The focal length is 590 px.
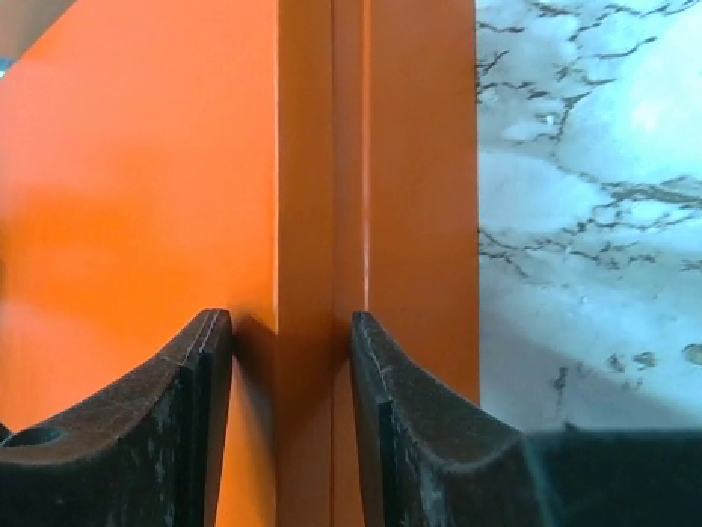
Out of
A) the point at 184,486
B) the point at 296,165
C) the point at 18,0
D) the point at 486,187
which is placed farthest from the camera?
the point at 18,0

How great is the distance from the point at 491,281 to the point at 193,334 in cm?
9.8

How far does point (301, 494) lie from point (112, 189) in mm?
123

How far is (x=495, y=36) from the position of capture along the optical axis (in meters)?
0.18

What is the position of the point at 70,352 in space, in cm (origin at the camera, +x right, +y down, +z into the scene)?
(-11.3, 3.6, 23.1)

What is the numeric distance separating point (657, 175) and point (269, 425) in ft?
0.37

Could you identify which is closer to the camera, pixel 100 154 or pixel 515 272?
pixel 515 272

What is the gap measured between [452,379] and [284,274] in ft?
0.23

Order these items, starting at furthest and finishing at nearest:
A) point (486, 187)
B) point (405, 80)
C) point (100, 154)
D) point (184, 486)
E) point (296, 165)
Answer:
point (100, 154) > point (486, 187) > point (405, 80) > point (296, 165) > point (184, 486)

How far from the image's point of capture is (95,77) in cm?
21.0

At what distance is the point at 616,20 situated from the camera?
158 mm

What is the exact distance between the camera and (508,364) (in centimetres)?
18.0

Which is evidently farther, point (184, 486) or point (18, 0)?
point (18, 0)

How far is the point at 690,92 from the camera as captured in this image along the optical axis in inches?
5.75

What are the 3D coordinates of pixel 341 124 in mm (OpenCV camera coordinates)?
(-2, -34, 142)

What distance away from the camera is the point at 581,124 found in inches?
6.48

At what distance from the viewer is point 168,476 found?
79 millimetres

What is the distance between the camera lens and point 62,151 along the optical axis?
0.24 m

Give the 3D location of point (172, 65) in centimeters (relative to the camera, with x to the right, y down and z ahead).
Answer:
(-5.1, -5.7, 16.6)

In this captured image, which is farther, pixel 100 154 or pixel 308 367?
pixel 100 154

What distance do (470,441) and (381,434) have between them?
1.1 cm

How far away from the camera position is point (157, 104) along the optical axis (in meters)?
0.17

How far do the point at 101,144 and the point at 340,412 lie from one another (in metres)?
0.13
